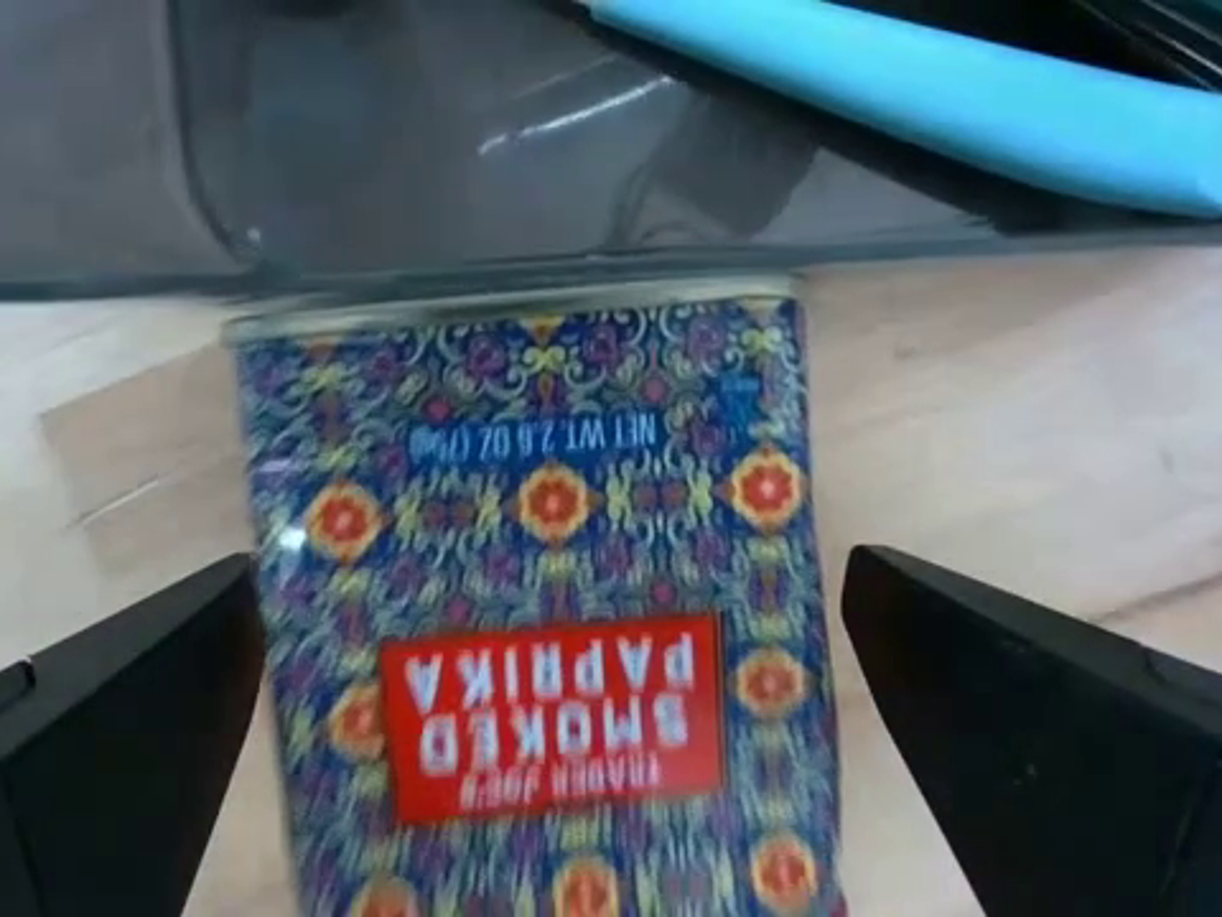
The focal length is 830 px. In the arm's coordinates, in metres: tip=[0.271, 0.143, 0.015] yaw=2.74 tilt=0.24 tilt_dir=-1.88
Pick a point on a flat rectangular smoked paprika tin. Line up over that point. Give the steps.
Flat rectangular smoked paprika tin: pixel (543, 640)
Spot straight below the gripper: (580, 594)
Gap right in the image ≈ -0.005 m
Gap up in the image ≈ -0.002 m
Image right, in the arm's axes = (cos(yaw), sin(yaw)) = (cos(2.74), sin(2.74)) = (-0.920, 0.391)
Image up, in the arm's axes = (-sin(yaw), cos(yaw)) = (-0.391, -0.920)
Move = gap right × image right + gap up × image up = -0.005 × (-0.920, 0.391) + (-0.002) × (-0.391, -0.920) = (0.005, 0.000) m
Target = tip + move = (0.271, 0.143) + (0.005, 0.000) = (0.276, 0.143) m
Distance to move = √(0.005² + 0.000²) = 0.005 m
Lined up to begin with (within 0.02 m)? 0.005 < 0.02, so yes
